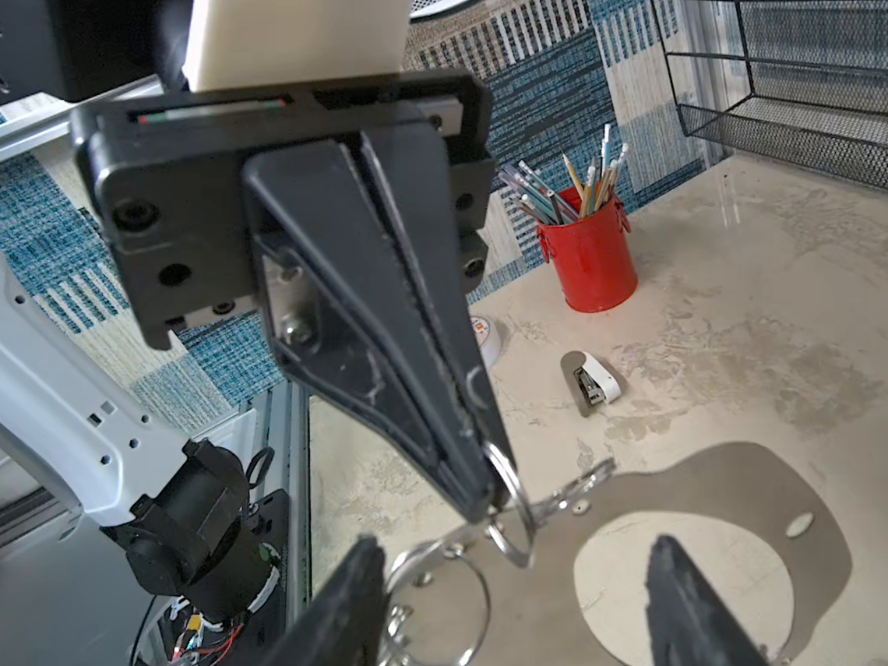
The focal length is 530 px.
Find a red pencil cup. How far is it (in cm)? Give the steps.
Pixel: (584, 246)
Edge pixels: (579, 220), (612, 307)
Apparent span = √((612 − 579)² + (307 − 220)²) = 93 px
Real span ≈ 11.1 cm
Depth = focal length × real span ÷ apparent span = 530 × 11.1 ÷ 93 = 63.3 cm
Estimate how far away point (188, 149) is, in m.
0.110
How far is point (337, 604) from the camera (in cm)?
7.4
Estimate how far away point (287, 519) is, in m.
0.525
